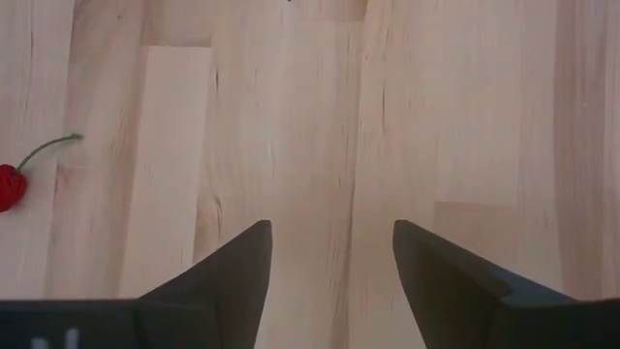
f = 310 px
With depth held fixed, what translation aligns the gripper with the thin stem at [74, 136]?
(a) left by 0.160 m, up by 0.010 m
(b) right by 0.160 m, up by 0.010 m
(a)
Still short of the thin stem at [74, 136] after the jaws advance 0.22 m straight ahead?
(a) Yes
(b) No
(b)
